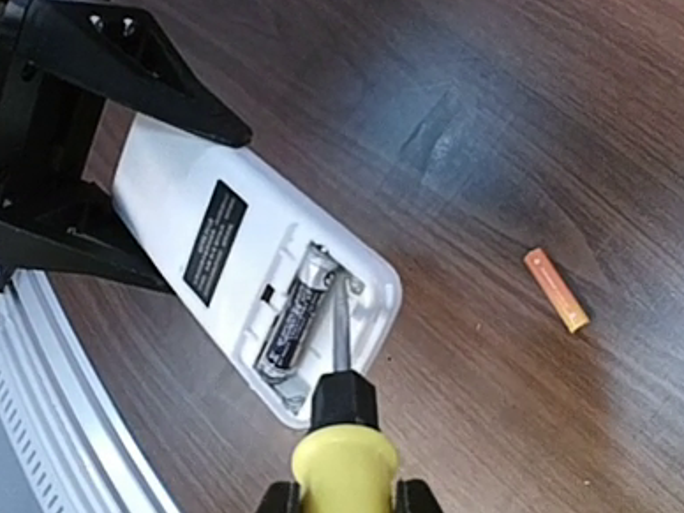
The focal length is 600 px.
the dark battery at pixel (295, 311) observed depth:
16 centimeters
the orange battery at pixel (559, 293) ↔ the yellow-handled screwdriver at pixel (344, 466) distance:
20 centimeters
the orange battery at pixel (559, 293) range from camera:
26 centimeters
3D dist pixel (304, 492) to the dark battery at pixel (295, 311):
7 centimeters
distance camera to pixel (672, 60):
26 centimeters
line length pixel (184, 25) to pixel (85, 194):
26 centimeters
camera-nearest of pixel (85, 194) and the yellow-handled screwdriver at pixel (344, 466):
The yellow-handled screwdriver at pixel (344, 466)
